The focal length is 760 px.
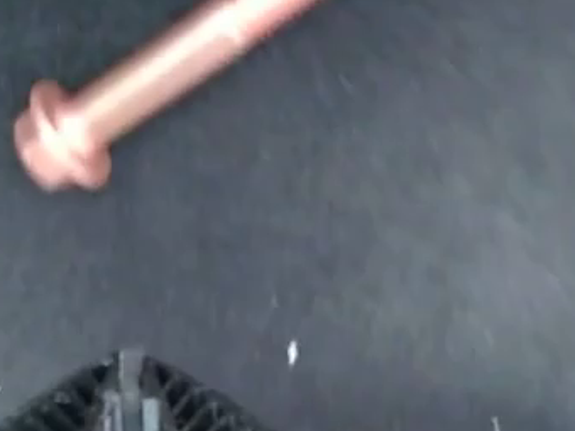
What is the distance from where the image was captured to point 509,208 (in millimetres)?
169

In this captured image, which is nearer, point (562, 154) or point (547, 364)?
point (562, 154)

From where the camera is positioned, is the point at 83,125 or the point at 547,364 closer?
the point at 83,125

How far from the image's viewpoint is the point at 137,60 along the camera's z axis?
0.151 meters

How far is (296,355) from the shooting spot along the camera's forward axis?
0.665 ft

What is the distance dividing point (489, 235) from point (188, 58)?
77 mm

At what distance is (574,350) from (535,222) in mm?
43

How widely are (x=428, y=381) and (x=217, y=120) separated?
0.093 m

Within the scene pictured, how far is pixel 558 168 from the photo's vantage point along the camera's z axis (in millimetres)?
162

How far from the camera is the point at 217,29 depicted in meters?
0.141

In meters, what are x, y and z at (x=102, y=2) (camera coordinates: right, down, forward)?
(-0.035, -0.040, 0.146)

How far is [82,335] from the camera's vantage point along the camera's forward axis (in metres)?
0.205

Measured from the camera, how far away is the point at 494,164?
163mm

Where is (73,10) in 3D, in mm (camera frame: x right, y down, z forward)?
(-41, -39, 148)

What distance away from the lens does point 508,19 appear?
0.471ft

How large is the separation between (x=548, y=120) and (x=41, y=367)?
149 mm

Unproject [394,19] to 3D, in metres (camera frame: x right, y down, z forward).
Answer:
(0.019, -0.035, 0.145)

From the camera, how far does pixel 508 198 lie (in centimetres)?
16.7

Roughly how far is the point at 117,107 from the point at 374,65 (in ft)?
0.168

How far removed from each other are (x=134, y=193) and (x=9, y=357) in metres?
0.075
